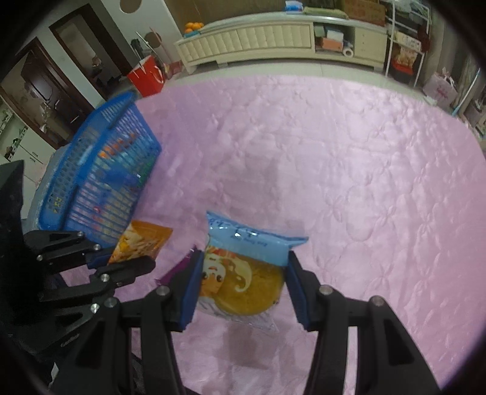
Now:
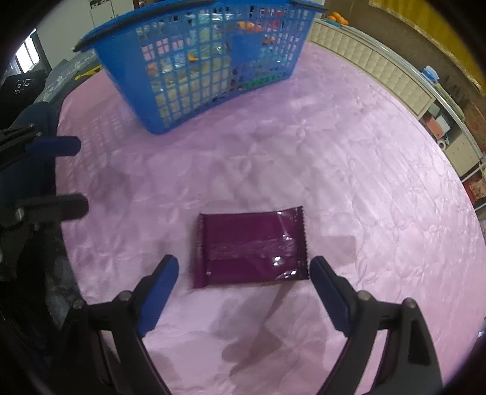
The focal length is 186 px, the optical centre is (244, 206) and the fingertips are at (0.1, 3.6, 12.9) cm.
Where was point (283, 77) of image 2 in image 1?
[157, 152]
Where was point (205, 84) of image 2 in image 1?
[117, 212]
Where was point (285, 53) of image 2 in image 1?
[145, 137]
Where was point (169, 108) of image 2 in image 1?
[112, 238]
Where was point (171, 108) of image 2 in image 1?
[113, 236]
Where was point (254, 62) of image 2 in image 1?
[129, 173]
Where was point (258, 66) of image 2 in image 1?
[135, 167]
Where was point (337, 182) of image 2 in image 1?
[213, 209]
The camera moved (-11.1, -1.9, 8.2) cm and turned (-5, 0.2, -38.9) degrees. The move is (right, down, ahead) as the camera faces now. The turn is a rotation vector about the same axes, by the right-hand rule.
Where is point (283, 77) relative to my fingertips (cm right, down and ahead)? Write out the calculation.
Same point in image 1: (157, 152)
Lens distortion: too large to triangulate
Depth ~ 19.6 cm
Right of the camera ~ 5.1 cm
Down from the camera ~ -17.0 cm
Offset = (right, down, depth) - fingertips = (5.1, -17.0, 19.6) - (0.1, 3.6, 12.9) = (5.0, -20.6, 6.7) cm
Is that point where the fingertips would close? no
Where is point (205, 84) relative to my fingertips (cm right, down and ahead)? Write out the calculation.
Same point in image 1: (117, 212)
Lens distortion: too large to triangulate
Depth ~ 13.8 cm
Right of the camera ~ -3.4 cm
Down from the camera ~ -10.9 cm
Offset = (right, down, depth) - fingertips = (-3.4, -10.9, 13.8) - (0.1, 3.6, 12.9) = (-3.5, -14.5, 0.9) cm
Is that point where the fingertips would close? no
